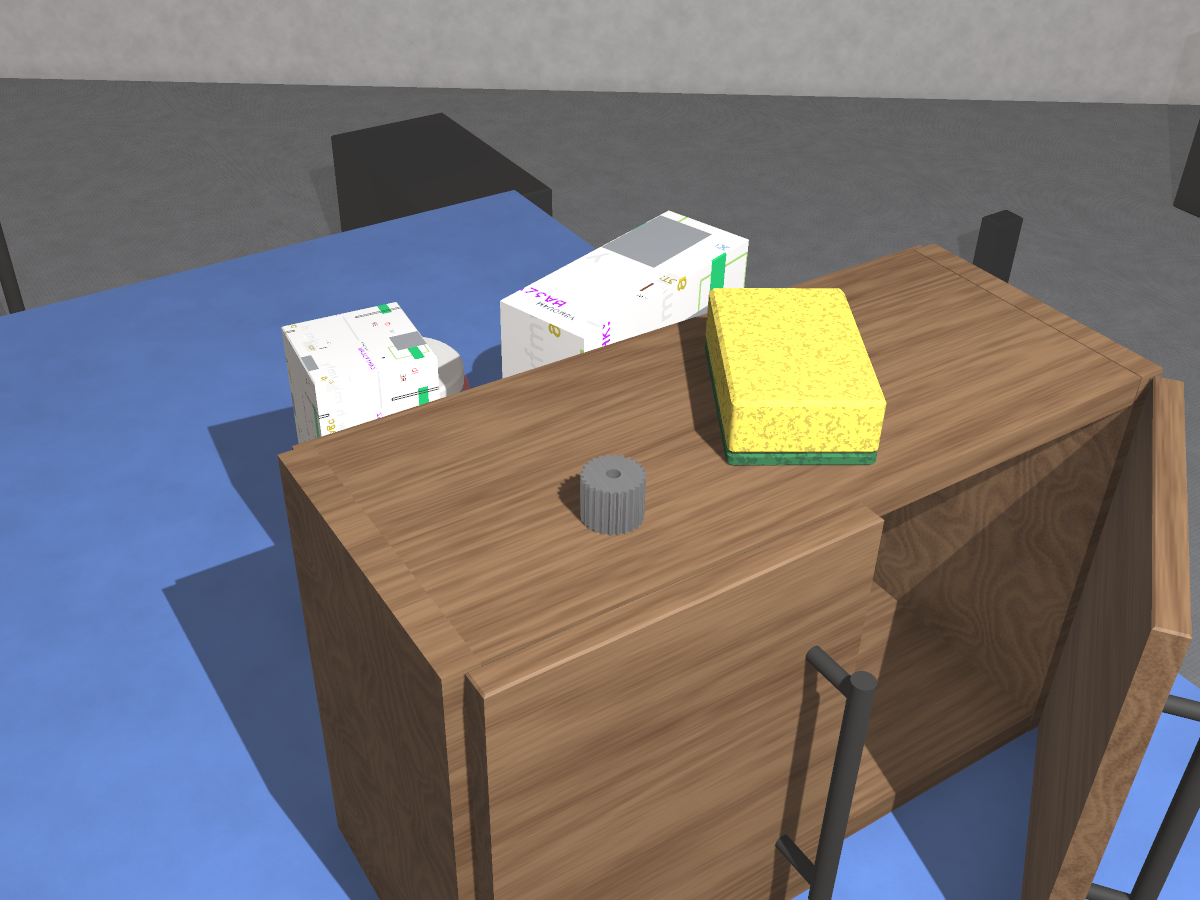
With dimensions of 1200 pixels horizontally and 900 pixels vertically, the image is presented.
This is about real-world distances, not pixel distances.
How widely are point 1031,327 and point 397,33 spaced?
3.549 metres

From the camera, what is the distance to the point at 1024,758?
738 millimetres

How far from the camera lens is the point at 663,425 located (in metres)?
0.566

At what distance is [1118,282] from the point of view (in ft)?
9.859

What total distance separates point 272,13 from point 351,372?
11.512 feet

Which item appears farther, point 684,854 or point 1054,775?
point 1054,775

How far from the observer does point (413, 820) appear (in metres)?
0.537

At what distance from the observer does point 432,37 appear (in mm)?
3876

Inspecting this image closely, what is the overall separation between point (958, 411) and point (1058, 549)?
6.10 inches

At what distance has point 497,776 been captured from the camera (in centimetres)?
46.0

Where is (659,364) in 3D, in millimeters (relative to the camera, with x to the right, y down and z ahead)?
(29, -41, 608)

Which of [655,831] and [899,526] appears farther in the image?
[899,526]

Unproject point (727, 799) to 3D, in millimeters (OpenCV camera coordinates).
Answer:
(57, 156, 563)

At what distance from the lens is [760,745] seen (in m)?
0.555

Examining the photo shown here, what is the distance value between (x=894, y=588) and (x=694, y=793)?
32.0cm

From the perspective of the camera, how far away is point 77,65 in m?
3.940

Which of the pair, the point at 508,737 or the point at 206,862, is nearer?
the point at 508,737

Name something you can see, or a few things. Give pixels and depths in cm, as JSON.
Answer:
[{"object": "sponge", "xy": [791, 378], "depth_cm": 53.9}]
